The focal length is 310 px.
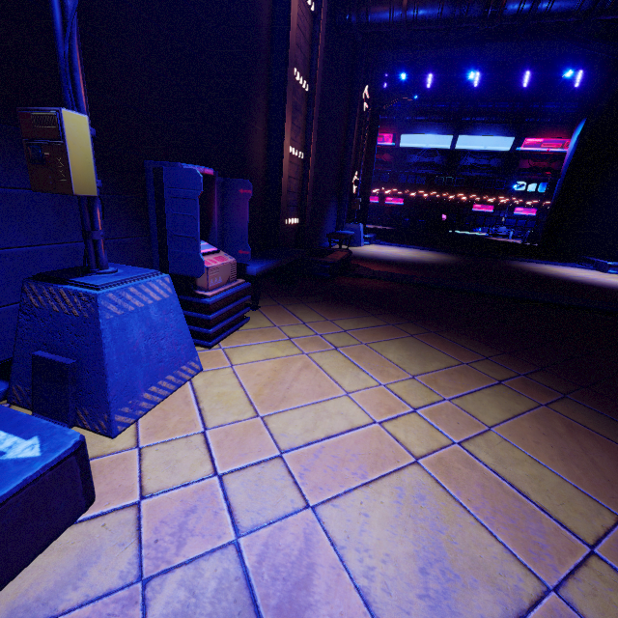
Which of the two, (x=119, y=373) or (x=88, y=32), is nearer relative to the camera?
(x=119, y=373)

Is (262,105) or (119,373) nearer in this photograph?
(119,373)

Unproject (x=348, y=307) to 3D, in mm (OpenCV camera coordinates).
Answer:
(702, -26, 5547)

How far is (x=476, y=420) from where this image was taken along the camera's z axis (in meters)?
2.76

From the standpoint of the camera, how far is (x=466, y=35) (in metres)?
13.7

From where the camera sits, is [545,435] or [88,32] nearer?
[545,435]

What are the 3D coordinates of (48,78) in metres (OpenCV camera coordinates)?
(-2.35, -2.08, 2.79)

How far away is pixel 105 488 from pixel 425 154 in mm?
35526

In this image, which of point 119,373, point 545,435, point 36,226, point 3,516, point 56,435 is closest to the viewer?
point 3,516

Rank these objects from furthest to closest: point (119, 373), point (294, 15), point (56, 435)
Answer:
point (294, 15) → point (119, 373) → point (56, 435)

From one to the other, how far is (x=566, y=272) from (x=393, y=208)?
117 feet

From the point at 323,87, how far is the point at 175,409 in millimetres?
11190

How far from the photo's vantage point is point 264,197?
732 centimetres

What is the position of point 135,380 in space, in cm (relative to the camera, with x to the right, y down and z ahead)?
(-134, 55, 238)

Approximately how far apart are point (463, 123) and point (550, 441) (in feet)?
106

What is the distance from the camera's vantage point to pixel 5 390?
2477mm

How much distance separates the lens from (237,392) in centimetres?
285

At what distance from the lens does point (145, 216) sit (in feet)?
13.4

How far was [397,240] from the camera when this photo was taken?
18.9m

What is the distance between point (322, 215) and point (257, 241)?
5978 millimetres

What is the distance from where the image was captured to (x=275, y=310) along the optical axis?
16.6 feet

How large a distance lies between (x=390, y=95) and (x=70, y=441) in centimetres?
3437

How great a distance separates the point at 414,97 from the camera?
479 inches
